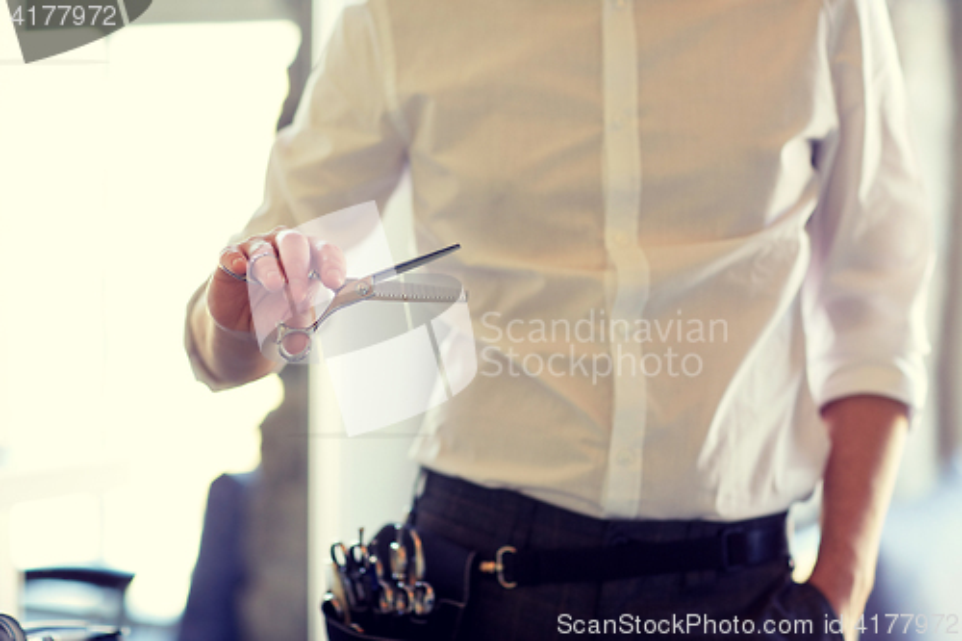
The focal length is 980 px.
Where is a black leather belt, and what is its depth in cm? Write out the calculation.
Position in the image: (639, 559)
Endpoints: (481, 570), (785, 543)
Apparent span = sqrt((785 - 481)^2 + (570 - 543)^2) = 305 px
Actual span ≈ 29.2 cm
Depth = focal length * actual span / apparent span = 980 * 29.2 / 305 = 93.8 cm
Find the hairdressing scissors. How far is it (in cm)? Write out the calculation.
Position in the image: (374, 293)
Endpoints: (276, 341), (460, 247)
Apparent span = sqrt((460 - 276)^2 + (341 - 247)^2) = 207 px
Actual span ≈ 15.0 cm
Depth = focal length * actual span / apparent span = 980 * 15.0 / 207 = 71.0 cm
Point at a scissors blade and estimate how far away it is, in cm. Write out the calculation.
Position in the image: (418, 293)
Endpoints: (374, 291), (466, 295)
Apparent span = sqrt((466 - 374)^2 + (295 - 291)^2) = 92 px
Actual span ≈ 6.9 cm
Depth = focal length * actual span / apparent span = 980 * 6.9 / 92 = 73.5 cm
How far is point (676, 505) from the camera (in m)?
0.950
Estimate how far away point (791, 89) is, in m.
0.983
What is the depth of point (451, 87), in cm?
100.3
